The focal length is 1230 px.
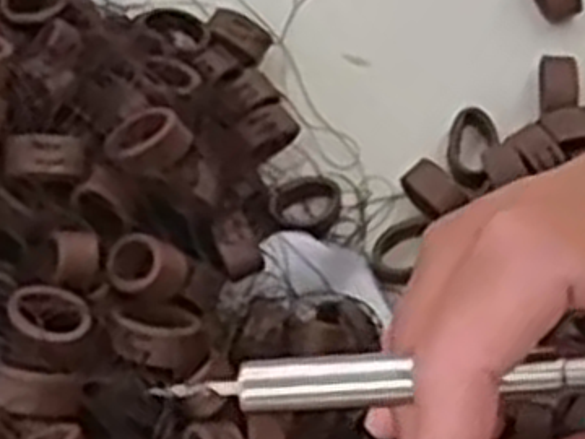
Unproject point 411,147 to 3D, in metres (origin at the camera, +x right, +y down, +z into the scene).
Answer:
(0.034, -0.021, 0.350)

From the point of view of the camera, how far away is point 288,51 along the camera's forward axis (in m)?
0.36

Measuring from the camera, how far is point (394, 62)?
364 millimetres

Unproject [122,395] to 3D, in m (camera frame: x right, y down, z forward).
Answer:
(-0.039, 0.041, 0.292)

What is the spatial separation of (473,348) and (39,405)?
0.382ft

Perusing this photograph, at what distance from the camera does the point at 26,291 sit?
0.969 feet

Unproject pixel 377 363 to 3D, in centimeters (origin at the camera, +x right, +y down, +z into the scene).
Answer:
(1.6, 2.6, 23.0)

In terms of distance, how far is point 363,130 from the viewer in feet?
1.16

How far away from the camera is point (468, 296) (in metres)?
0.21

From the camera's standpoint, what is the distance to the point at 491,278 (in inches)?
8.31

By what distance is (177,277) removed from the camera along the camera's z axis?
0.30 meters

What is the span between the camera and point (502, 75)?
1.176 feet

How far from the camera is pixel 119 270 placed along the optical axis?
0.30m
